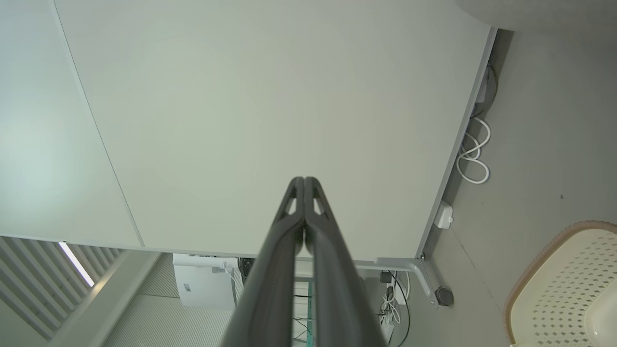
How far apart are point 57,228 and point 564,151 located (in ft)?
5.662

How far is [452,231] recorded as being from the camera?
85.9 centimetres

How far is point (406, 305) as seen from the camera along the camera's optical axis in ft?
3.989

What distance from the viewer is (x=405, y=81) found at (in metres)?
0.649

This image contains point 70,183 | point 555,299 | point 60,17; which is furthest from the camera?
point 70,183

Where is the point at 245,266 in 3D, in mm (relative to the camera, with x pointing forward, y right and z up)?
(1174, -305, -469)

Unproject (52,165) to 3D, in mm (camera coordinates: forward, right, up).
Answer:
(814, -920, 26)

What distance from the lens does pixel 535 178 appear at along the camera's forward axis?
0.531 m

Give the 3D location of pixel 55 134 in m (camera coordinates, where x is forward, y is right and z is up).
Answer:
(0.752, -0.837, 0.126)

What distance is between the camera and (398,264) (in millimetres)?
990

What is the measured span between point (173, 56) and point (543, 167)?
951 millimetres

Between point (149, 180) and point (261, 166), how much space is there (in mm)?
411

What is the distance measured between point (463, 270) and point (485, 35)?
71.7 centimetres

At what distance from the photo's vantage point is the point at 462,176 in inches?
31.84

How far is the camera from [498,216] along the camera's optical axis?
641 mm

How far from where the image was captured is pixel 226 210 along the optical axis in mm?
892

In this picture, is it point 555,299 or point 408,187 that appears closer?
point 555,299

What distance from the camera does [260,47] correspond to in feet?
2.021

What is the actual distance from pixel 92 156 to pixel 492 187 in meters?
1.285

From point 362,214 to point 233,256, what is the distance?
577 millimetres

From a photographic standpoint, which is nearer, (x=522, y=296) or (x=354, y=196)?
(x=522, y=296)

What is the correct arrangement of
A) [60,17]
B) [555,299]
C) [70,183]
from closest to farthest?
[555,299] < [60,17] < [70,183]
